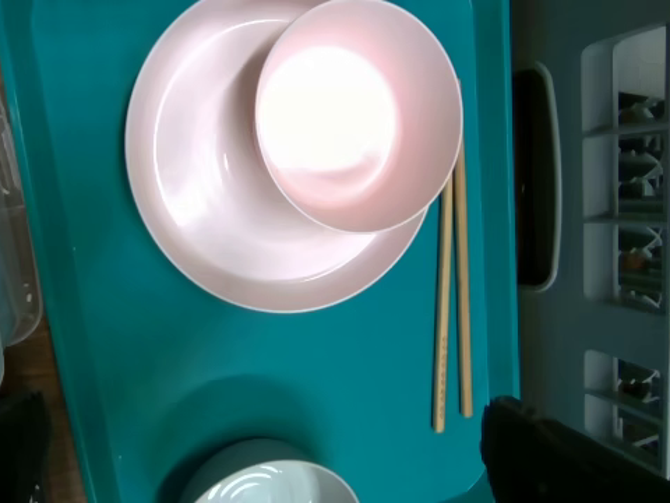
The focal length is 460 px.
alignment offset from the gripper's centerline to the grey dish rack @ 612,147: 20.2 cm right and 1.2 cm up
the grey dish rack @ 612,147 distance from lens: 26.3 cm
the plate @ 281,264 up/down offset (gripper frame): 5.7 cm down
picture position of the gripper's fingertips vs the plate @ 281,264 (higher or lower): lower
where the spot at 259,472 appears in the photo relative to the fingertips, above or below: below
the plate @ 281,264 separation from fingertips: 18.5 cm
